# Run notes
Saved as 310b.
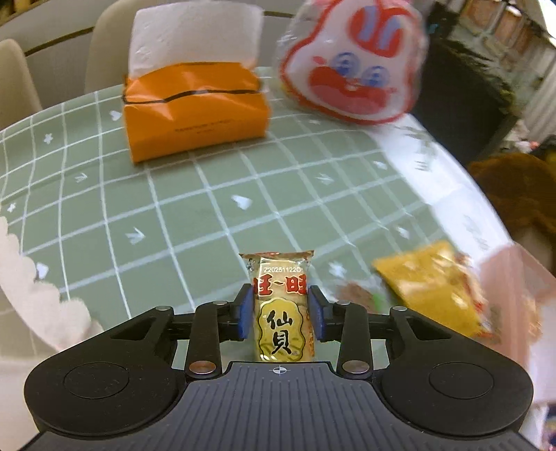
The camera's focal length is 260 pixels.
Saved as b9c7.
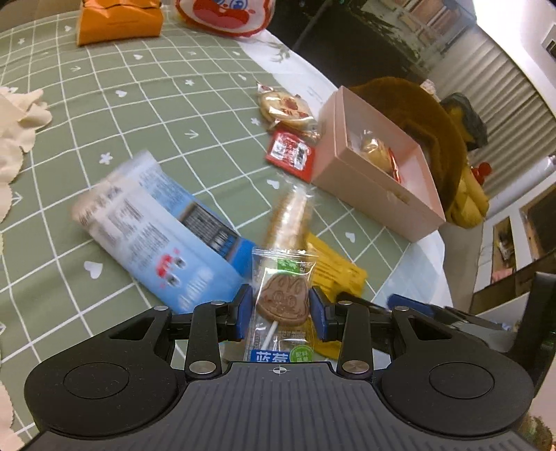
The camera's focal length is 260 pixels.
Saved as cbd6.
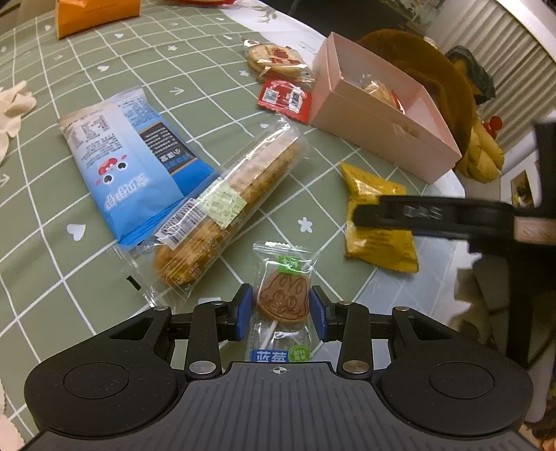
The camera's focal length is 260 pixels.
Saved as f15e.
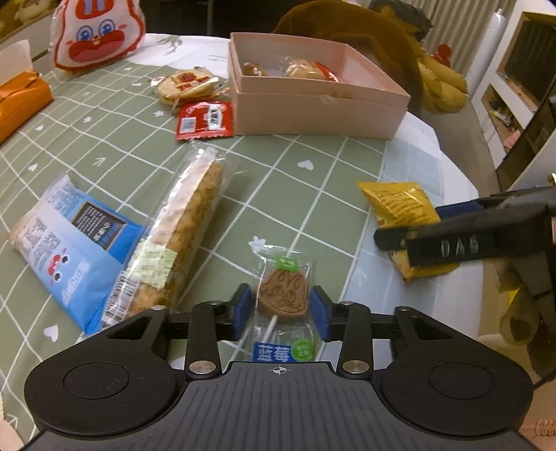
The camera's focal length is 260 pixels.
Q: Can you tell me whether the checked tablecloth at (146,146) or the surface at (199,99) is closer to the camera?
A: checked tablecloth at (146,146)
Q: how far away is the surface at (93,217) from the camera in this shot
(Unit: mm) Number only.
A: 169
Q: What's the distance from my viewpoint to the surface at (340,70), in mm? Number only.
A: 389
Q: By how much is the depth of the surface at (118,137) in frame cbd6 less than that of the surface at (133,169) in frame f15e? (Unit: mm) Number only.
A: 52
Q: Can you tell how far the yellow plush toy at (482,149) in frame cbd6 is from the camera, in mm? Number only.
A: 1496
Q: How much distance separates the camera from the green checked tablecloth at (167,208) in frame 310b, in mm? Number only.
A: 220
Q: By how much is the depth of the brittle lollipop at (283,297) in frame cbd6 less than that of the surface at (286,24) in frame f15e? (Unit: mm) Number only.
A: 478
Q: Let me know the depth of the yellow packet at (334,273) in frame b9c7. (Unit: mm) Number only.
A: 248
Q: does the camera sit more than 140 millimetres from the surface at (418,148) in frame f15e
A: Yes
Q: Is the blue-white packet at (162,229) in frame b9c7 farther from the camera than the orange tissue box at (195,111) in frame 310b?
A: No
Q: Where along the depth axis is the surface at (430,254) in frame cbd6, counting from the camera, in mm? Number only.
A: 264
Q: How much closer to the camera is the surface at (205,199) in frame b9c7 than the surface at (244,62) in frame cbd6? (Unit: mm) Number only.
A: 66
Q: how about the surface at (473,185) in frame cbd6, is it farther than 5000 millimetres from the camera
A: No
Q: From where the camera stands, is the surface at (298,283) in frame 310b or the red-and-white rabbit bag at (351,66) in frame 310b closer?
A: surface at (298,283) in frame 310b
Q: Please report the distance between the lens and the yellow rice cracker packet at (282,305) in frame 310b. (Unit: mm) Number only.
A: 143
